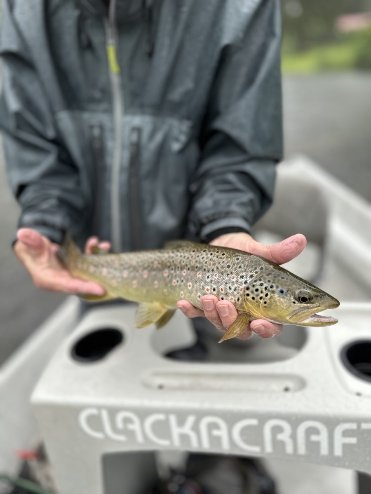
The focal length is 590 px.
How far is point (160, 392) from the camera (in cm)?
84.9
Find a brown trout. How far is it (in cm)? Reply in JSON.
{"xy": [198, 281], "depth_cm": 71.2}
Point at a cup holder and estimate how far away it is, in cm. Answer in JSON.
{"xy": [96, 345], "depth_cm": 102.9}
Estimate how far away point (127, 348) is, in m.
0.946
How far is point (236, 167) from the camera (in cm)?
86.9
